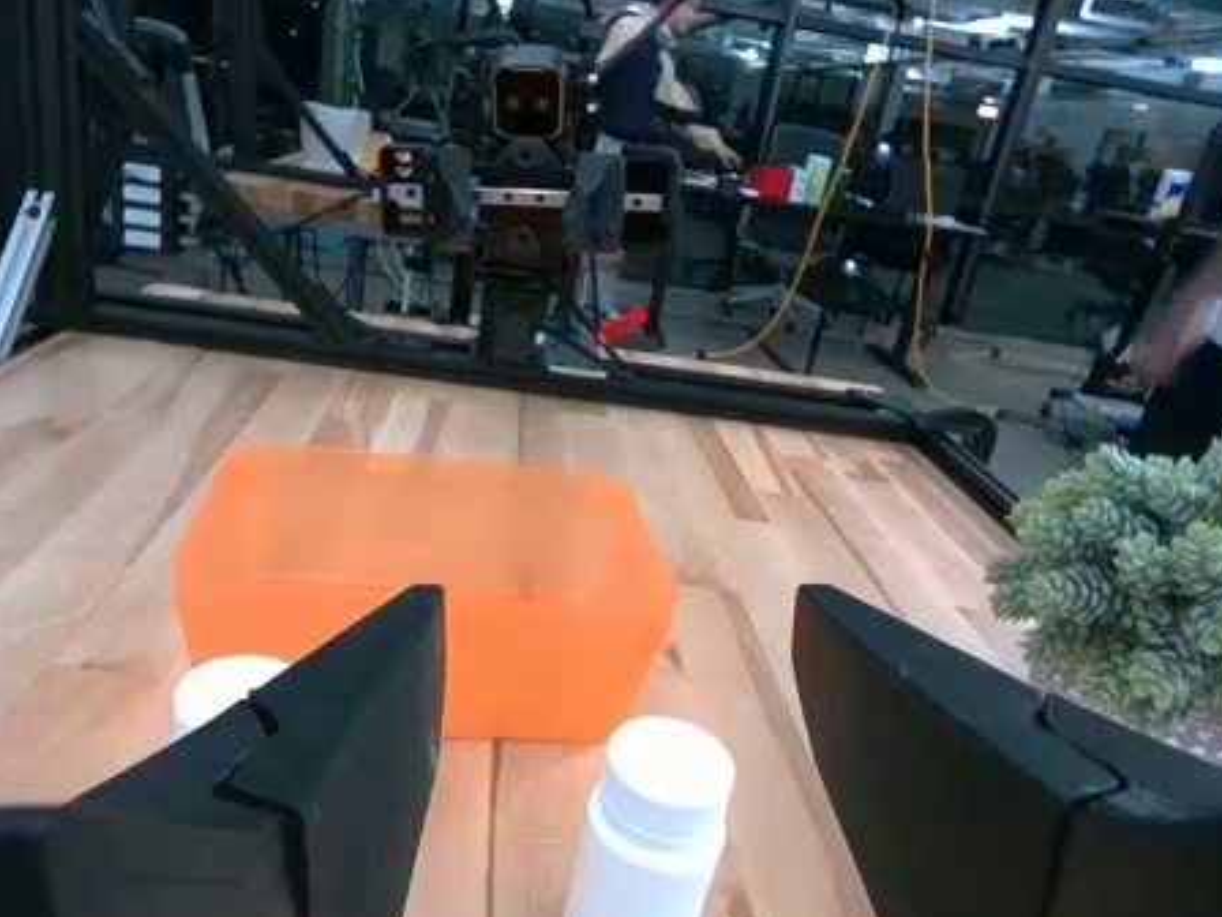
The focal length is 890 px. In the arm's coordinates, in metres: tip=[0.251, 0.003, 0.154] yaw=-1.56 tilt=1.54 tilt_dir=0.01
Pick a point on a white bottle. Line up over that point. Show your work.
White bottle: at (661, 798)
Going straight down, the gripper lands: below the picture
Error right in the picture ~ 0.028 m
Error up in the picture ~ 0.088 m
Picture right, in the arm's axes = (cos(yaw), sin(yaw)) = (cos(-1.56), sin(-1.56)) = (0.011, -1.000)
Picture up, in the arm's axes = (-sin(yaw), cos(yaw)) = (1.000, 0.011)
Move = error right * picture right + error up * picture up = 0.028 * (0.011, -1.000) + 0.088 * (1.000, 0.011) = (0.088, -0.027) m
New position = tip + move = (0.251, 0.003) + (0.088, -0.027) = (0.339, -0.024) m
Distance to move = sqrt(0.088**2 + (-0.027)**2) = 0.092 m
Lined up before the move (within 0.02 m)? 0.092 >= 0.02, so no
